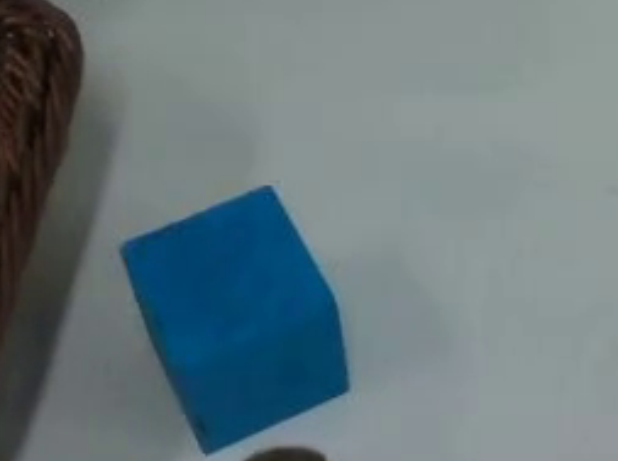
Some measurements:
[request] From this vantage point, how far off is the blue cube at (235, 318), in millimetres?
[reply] About 416 mm.
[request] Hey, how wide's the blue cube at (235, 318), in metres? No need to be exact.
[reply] roughly 0.05 m
